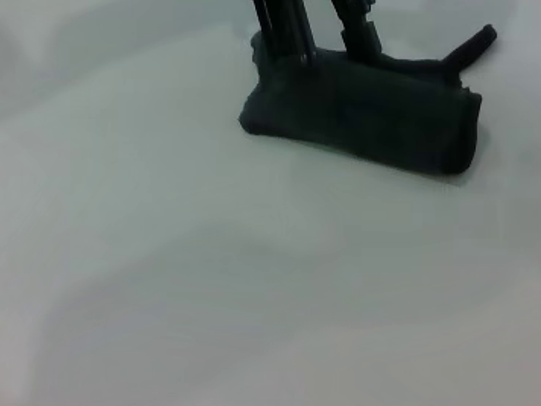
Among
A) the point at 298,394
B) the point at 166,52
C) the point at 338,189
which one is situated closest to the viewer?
the point at 298,394

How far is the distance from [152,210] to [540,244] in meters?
0.182

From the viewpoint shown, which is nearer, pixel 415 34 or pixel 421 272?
pixel 421 272

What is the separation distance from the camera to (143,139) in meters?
0.481

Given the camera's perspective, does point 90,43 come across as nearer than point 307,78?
No

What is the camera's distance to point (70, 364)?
384mm

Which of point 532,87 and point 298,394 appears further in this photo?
point 532,87

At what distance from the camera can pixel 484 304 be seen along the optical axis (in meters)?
0.397

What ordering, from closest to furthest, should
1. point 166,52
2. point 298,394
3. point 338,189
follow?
point 298,394 → point 338,189 → point 166,52

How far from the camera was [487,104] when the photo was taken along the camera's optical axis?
492 mm

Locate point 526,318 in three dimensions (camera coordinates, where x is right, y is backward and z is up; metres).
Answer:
(0.108, -0.391, -0.048)

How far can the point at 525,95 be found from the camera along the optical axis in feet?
1.633

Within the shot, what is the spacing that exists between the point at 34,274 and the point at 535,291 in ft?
0.727

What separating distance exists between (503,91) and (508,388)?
190 millimetres

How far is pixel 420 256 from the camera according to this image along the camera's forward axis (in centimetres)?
41.8

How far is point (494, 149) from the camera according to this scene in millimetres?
466

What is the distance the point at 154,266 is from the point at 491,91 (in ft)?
0.693

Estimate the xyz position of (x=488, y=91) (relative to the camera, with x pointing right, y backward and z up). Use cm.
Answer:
(11.9, -50.0, 6.1)

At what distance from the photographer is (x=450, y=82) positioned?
0.486 m

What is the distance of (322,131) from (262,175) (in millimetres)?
39

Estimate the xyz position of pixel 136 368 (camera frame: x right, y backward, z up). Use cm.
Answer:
(-5.5, -38.1, -6.7)

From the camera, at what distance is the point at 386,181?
45.2cm
